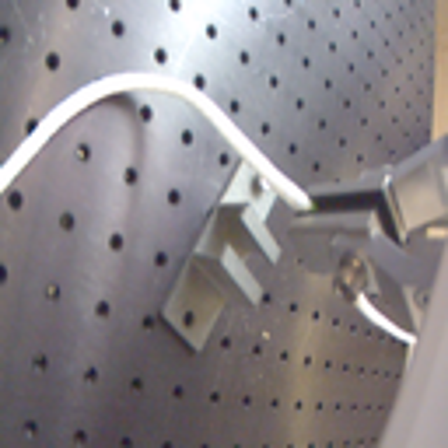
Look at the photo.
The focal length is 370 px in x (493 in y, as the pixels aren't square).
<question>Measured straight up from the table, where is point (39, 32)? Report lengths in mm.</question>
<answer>0</answer>
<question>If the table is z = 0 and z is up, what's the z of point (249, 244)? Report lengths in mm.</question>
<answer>20</answer>
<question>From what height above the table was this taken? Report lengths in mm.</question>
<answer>167</answer>
